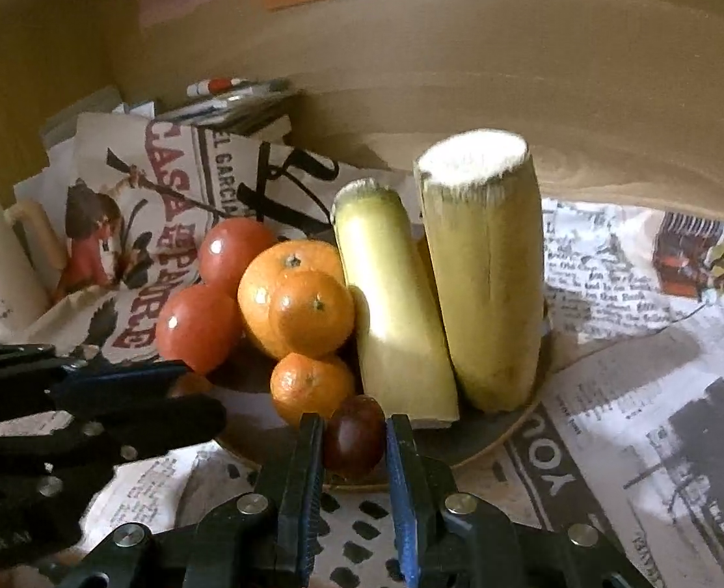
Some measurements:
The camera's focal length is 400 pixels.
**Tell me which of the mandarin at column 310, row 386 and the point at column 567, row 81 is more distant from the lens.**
The point at column 567, row 81.

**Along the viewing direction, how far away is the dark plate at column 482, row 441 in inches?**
5.6 inches.

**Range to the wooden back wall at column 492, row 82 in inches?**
10.8 inches.

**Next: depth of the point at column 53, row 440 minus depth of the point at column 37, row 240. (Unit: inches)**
-9.1 inches.

